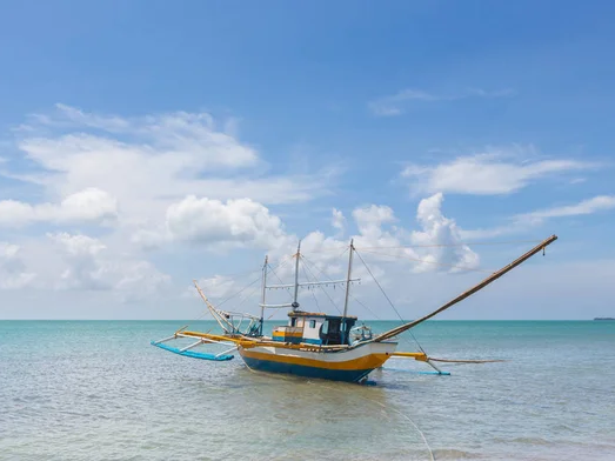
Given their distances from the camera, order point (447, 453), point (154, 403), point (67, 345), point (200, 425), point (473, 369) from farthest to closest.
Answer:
1. point (67, 345)
2. point (473, 369)
3. point (154, 403)
4. point (200, 425)
5. point (447, 453)

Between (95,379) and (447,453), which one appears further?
(95,379)

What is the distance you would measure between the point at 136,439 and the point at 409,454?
370 inches

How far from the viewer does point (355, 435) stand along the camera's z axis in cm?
1930

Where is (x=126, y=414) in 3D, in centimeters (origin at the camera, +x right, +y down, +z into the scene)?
(-783, 798, 2343)

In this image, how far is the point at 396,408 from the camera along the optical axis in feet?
81.3

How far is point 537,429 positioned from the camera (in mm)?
20756

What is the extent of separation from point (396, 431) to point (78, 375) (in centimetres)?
2688

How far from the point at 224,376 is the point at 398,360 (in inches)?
693

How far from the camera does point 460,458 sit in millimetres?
16577

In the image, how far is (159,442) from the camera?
726 inches

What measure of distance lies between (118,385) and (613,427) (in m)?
26.5

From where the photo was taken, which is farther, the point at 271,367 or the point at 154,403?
the point at 271,367

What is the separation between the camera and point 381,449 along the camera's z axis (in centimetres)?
1753

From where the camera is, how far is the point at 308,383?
103 feet

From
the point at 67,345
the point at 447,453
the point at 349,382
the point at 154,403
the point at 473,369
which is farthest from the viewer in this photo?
the point at 67,345

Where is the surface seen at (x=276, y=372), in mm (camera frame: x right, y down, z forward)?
(-1978, 9219, 35065)

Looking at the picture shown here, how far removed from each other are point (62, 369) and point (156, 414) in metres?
23.0

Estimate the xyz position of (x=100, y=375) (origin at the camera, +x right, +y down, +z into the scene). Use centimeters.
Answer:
(-1461, 1029, 3826)

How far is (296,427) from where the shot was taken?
67.2 feet

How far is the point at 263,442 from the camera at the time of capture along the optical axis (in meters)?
18.2

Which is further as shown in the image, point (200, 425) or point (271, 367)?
point (271, 367)

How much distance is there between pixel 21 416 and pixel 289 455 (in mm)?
13412
